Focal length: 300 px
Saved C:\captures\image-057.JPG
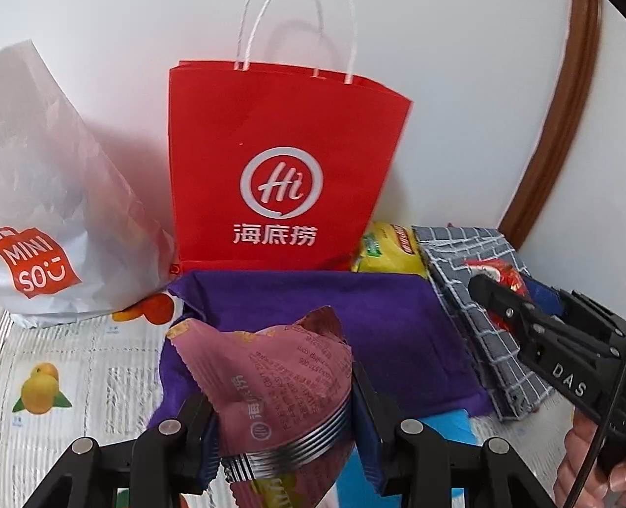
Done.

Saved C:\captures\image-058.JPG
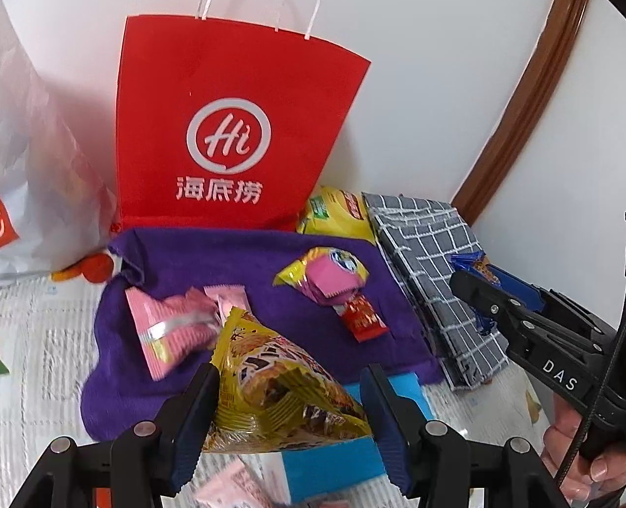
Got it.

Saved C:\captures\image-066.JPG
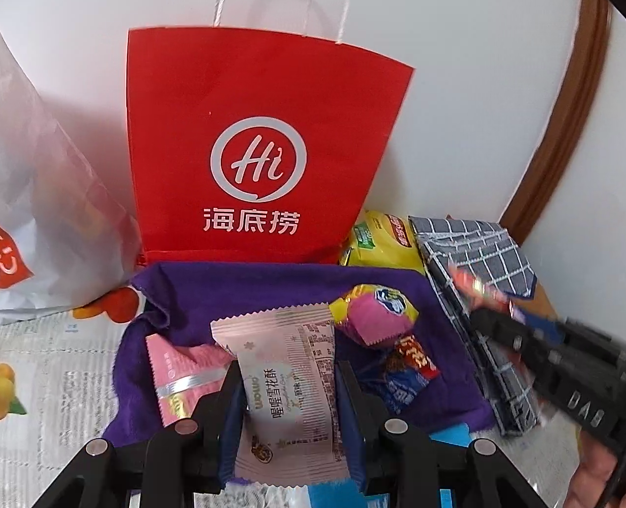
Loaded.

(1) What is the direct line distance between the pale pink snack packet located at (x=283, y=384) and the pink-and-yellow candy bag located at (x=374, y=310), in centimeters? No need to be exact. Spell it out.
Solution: Eighteen centimetres.
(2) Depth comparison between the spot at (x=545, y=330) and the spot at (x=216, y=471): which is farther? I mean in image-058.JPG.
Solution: The spot at (x=216, y=471).
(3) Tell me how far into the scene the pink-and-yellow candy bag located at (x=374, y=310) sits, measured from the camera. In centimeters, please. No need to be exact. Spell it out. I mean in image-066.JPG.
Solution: Twenty-seven centimetres.
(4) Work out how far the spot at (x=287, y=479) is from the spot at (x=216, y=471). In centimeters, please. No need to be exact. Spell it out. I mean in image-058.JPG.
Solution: Seven centimetres.
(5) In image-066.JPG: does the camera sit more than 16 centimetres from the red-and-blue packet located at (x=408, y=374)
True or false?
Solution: True.
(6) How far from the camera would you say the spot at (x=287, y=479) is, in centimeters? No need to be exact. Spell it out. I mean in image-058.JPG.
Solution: Sixteen centimetres.
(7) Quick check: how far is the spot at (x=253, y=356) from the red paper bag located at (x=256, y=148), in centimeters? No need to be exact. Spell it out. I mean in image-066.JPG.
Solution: Nineteen centimetres.
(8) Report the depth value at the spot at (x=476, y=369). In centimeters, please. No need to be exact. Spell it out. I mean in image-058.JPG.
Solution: Thirty-four centimetres.
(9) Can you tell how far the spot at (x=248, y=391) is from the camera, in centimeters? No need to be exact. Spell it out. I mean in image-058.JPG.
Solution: Nine centimetres.
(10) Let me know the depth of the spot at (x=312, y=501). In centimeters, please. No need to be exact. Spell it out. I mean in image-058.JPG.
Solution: Twenty centimetres.
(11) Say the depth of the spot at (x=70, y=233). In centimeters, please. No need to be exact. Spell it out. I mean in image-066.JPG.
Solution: Twenty-one centimetres.
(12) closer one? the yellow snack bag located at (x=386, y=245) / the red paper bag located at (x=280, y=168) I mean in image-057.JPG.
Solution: The red paper bag.
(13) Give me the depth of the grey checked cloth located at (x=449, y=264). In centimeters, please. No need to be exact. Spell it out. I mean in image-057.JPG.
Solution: Forty-three centimetres.
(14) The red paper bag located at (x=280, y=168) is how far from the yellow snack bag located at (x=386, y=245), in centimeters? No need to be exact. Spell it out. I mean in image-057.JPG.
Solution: Twenty-three centimetres.
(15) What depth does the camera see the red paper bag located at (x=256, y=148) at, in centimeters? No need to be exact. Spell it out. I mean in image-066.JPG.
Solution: Twenty-five centimetres.
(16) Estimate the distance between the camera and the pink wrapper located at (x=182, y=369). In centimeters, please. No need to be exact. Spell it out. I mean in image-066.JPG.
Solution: Twenty centimetres.
